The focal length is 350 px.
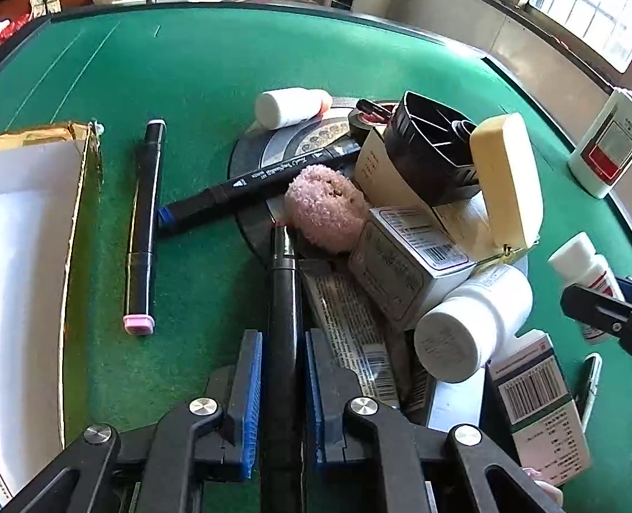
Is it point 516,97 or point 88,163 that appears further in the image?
point 516,97

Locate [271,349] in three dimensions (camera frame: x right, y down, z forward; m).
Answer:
(-0.015, 0.031, 0.111)

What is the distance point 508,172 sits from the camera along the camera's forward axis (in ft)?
0.414

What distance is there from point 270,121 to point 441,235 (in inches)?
5.47

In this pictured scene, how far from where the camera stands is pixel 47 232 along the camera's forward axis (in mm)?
142

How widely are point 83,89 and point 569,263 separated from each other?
380 millimetres

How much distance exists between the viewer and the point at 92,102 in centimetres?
21.5

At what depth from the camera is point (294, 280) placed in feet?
0.433

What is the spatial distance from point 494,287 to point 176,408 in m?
0.119

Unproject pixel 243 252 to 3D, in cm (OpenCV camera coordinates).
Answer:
(-3.7, -0.2, 17.3)

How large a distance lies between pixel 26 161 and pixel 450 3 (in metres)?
1.781

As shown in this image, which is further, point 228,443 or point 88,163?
point 88,163

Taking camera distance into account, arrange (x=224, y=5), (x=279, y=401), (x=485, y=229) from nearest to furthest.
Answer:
(x=279, y=401), (x=485, y=229), (x=224, y=5)

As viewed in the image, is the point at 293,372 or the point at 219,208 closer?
the point at 293,372

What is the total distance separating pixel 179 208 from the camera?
0.534 ft

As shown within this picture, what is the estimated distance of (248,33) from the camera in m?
0.344

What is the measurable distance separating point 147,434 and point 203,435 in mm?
14

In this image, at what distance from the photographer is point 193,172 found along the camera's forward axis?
0.197 m

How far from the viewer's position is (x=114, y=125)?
20.5 centimetres

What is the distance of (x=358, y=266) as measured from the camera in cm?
15.4

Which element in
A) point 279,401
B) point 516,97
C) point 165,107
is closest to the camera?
point 279,401

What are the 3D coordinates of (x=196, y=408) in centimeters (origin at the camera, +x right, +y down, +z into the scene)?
(-2.8, 3.7, 7.4)

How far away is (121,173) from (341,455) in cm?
19.5
